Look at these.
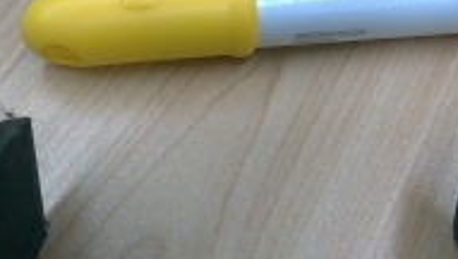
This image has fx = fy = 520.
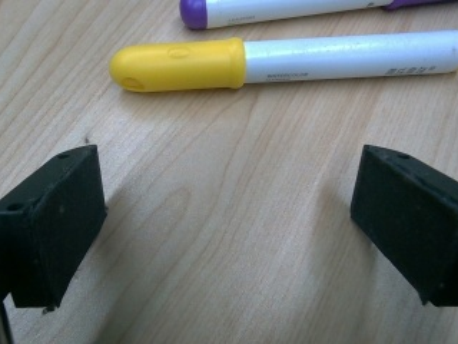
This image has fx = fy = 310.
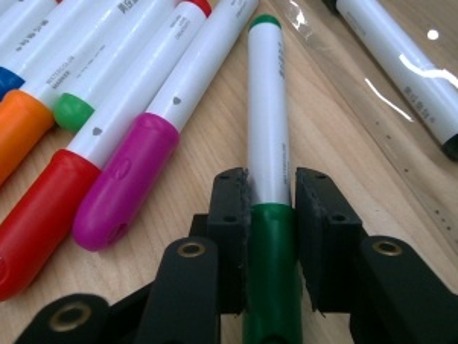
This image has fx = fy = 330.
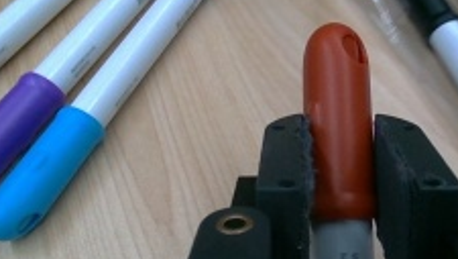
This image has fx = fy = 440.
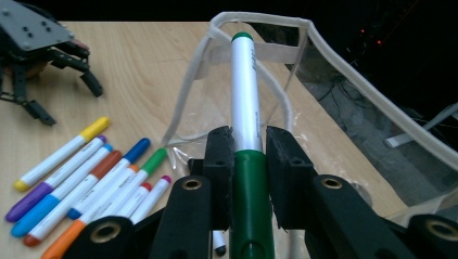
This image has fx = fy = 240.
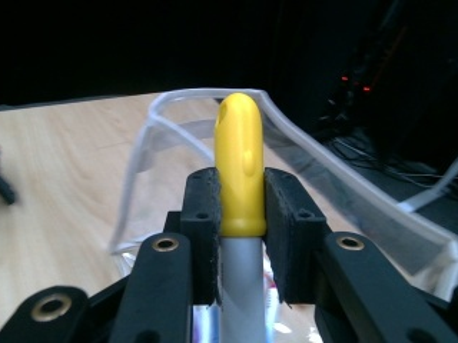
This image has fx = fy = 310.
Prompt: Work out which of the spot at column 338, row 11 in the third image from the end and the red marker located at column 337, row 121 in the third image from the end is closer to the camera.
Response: The red marker located at column 337, row 121 in the third image from the end.

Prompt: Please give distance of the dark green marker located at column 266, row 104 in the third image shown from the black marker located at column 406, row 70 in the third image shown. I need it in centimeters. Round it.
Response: Around 7 centimetres.

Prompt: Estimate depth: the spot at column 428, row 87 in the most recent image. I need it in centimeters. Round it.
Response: Around 165 centimetres.

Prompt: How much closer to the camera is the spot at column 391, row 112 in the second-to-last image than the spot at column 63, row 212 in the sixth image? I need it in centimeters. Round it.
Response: 20 centimetres.

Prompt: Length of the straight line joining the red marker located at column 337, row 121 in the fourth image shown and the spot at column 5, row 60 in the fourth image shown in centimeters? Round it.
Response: Around 16 centimetres.

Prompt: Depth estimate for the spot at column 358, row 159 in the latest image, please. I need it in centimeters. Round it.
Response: Around 194 centimetres.

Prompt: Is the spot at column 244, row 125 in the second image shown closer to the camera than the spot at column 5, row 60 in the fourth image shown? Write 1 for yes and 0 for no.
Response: 1

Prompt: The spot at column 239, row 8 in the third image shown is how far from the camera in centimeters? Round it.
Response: Around 14 centimetres.

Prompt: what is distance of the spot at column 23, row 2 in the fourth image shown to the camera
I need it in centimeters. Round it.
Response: Around 20 centimetres.

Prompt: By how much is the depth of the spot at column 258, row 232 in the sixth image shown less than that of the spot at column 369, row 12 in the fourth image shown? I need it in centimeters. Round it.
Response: 10 centimetres.

